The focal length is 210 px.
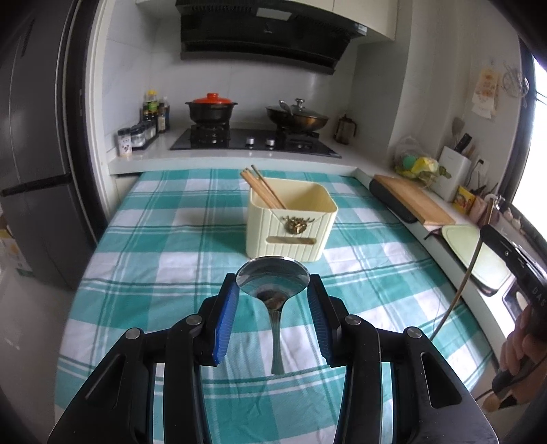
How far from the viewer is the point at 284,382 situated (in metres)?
0.234

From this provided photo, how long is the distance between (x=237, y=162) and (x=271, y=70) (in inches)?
29.59

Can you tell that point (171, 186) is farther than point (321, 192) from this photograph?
Yes

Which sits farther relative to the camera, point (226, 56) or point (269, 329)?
point (226, 56)

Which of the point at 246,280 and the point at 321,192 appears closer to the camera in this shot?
the point at 246,280

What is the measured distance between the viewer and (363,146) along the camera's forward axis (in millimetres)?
1109

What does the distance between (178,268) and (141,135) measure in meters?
0.688

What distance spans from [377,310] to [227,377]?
0.292m

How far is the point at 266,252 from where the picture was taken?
1.336 feet

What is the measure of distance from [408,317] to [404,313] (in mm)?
13

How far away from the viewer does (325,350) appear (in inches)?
2.80

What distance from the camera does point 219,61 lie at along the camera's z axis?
0.914m

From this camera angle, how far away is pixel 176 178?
0.654 m

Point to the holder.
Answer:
[291,218]

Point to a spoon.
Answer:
(274, 283)

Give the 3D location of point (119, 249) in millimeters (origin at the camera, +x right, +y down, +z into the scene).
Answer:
(-334, 52, 374)

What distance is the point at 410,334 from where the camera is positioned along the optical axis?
61 millimetres

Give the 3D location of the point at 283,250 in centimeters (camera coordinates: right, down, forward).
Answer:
(2.4, 4.8, 40.8)

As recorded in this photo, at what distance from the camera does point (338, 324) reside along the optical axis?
0.241ft
